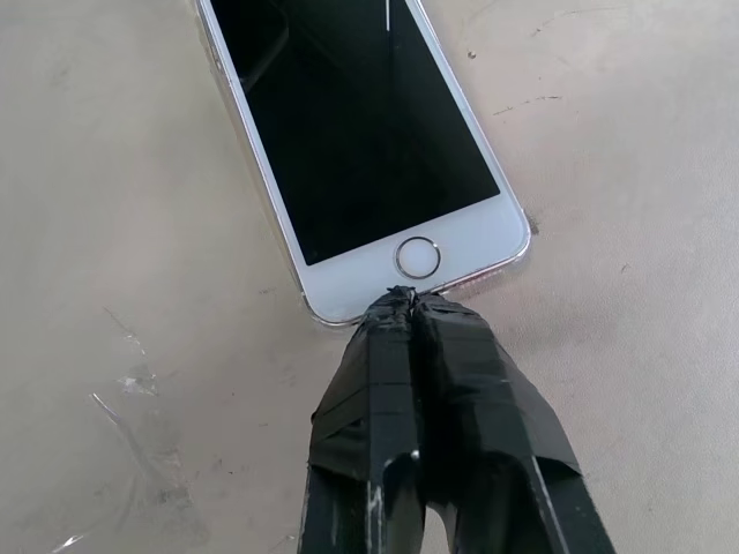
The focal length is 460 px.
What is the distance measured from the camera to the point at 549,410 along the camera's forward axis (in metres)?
0.065

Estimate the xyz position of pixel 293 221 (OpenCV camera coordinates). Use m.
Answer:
(-0.018, -0.015, 0.121)

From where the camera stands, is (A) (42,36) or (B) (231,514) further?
(A) (42,36)

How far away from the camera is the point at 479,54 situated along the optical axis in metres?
0.136

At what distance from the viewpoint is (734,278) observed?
11.9 cm

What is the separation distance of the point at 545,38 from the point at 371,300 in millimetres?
97

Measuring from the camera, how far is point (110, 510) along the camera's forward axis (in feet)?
0.386

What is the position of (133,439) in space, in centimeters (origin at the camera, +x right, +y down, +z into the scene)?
(-6.1, 4.4, 12.1)

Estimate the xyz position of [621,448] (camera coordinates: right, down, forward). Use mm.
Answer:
(64, 43, 111)

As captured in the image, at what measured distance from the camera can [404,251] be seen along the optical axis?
118mm

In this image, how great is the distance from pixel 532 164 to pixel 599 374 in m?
0.060

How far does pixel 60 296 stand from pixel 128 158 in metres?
0.044

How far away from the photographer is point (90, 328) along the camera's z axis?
12.6 centimetres

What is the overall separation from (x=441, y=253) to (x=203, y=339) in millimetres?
68

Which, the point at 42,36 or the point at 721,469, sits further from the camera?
the point at 42,36

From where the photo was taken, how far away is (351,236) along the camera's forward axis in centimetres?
11.9

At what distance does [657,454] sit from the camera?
0.364 feet

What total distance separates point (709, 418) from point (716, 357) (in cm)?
1.6

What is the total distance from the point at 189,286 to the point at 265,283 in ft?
0.071

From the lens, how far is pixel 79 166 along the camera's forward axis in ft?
0.442
